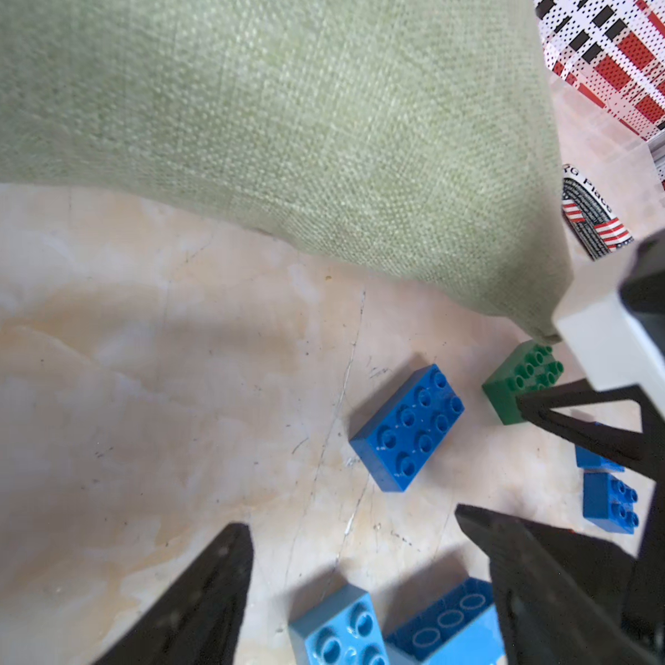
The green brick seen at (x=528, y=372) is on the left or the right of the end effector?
Right
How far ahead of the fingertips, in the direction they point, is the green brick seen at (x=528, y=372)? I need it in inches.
6.3 inches
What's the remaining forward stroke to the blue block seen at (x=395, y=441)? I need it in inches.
3.2 inches
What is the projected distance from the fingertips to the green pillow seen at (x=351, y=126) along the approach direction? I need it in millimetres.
60 millimetres
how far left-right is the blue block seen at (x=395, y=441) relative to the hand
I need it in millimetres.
Right: 13 millimetres
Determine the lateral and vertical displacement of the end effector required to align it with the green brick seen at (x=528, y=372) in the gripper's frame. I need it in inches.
Right: 4.4 inches, down: 2.2 inches
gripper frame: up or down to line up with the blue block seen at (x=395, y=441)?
Down
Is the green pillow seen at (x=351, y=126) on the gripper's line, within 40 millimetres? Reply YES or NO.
NO
